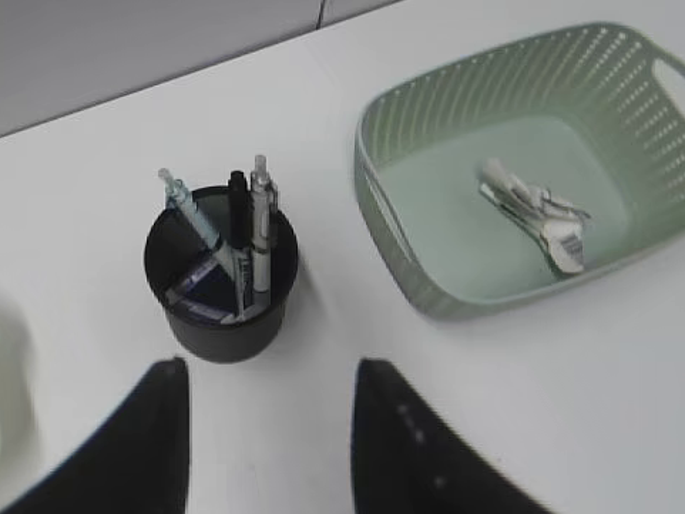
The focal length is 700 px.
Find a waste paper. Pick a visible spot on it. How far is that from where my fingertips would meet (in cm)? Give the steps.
Where the fingertips would meet: pixel (268, 404), depth ≈ 12.0 cm
Waste paper: pixel (533, 205), depth ≈ 47.5 cm
Ahead = object depth - fingertip depth = 47.5 - 12.0 = 35.5 cm
Right of the fingertips ≈ 18.6 cm
Down from the fingertips ≈ -4.2 cm
Distance = sqrt(ahead^2 + right^2 + down^2) = sqrt(35.5^2 + 18.6^2 + (-4.2)^2) = 40.3 cm
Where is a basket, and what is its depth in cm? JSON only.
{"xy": [654, 91], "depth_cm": 44.8}
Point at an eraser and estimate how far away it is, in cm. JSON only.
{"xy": [205, 291], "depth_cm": 39.1}
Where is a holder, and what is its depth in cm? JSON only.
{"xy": [222, 332], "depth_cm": 36.9}
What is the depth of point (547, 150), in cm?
51.0
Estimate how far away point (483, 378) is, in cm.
45.4
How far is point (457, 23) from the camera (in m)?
0.56
